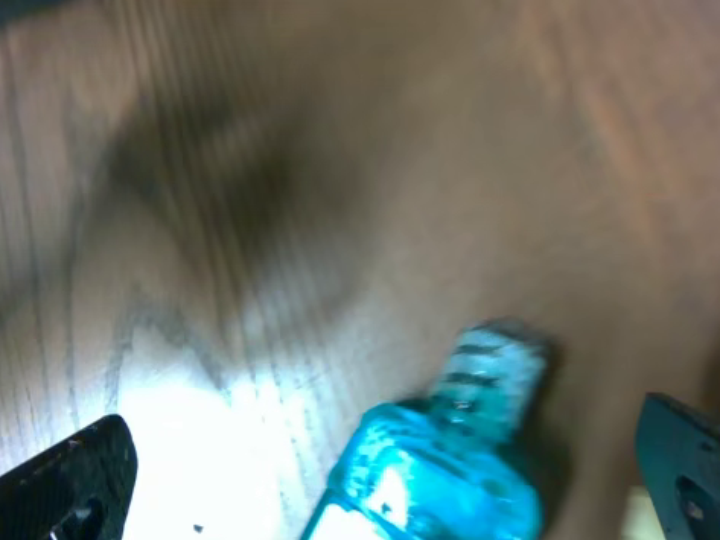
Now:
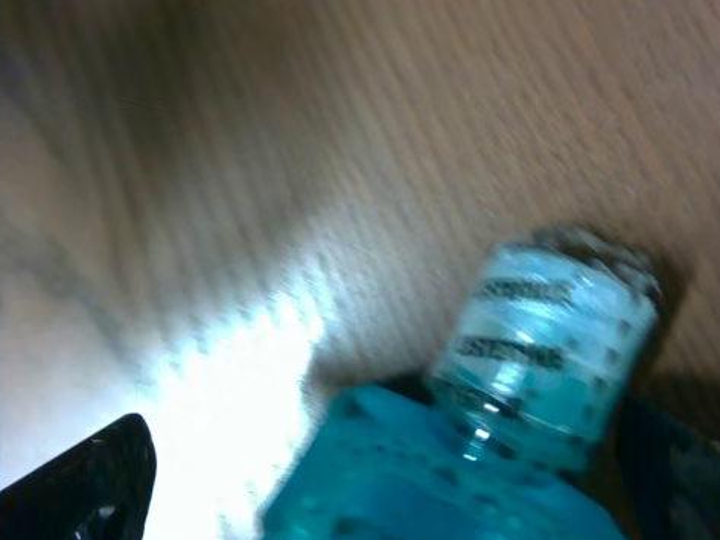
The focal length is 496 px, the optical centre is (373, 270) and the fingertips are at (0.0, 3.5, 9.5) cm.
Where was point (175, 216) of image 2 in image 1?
[265, 298]
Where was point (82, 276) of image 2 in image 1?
[195, 332]
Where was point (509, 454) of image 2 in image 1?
[468, 434]
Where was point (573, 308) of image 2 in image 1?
[502, 359]
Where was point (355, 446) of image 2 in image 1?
[391, 428]
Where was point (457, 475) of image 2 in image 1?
[443, 445]
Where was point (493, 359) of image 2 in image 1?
[463, 384]
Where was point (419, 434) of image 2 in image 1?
[423, 423]
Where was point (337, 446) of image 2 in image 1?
[379, 428]
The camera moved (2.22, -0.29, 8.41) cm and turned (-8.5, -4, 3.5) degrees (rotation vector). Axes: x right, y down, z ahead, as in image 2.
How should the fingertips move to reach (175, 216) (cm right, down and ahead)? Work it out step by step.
Match in image 1: (265, 298)
Lens distortion: small
Corrected for the turn = (265, 298) rotated by (8.5, 4, -3.5) degrees = (300, 230)
Parallax in x = 300 − 175 = 125 px
Pixels from centre = 300 − 373 = -73 px
Depth = (focal length × move right − pixels from centre × move ahead) / parallax = (496 × 2.22 − (-73) × 8.41) / 125 = (1101.12 − (-613.93)) / 125 = 1715.05 / 125 = 13.7 cm
Right of the camera = (x − centre x) × depth / focal length = (175 − 373) × 13.7 / 496 = -5.5 cm
Down from the camera = (y − centre y) × depth / focal length = (216 − 270) × 13.7 / 496 = -1.5 cm
Offset = (right, down, depth) − fingertips = (-5.5, -1.5, 13.7) − (0.0, 3.5, 9.5) = (-5.5, -5.0, 4.2) cm
Between the fingers? no
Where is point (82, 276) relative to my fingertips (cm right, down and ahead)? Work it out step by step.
Match in image 1: (195, 332)
Lens distortion: small
Corrected for the turn = (195, 332) rotated by (8.5, 4, -3.5) degrees = (236, 267)
Parallax in x = 236 − 82 = 154 px
Pixels from centre = 236 − 373 = -137 px
Depth = (focal length × move right − pixels from centre × move ahead) / parallax = (496 × 2.22 − (-137) × 8.41) / 154 = (1101.12 − (-1152.17)) / 154 = 2253.29 / 154 = 14.6 cm
Right of the camera = (x − centre x) × depth / focal length = (82 − 373) × 14.6 / 496 = -8.6 cm
Down from the camera = (y − centre y) × depth / focal length = (276 − 270) × 14.6 / 496 = 0.2 cm
Offset = (right, down, depth) − fingertips = (-8.6, 0.2, 14.6) − (0.0, 3.5, 9.5) = (-8.6, -3.3, 5.1) cm
Between the fingers? no
